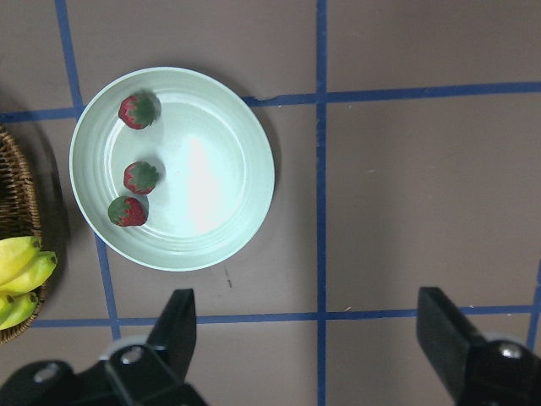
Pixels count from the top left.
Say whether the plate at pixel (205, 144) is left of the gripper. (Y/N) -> Y.
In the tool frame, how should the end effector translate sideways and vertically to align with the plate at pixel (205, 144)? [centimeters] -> Left 8.7cm; up 4.6cm.
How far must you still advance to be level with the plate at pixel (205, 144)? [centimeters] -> Around 24.3cm.
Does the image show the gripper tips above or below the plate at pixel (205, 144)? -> Below.
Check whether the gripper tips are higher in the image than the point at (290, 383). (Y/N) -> Y.
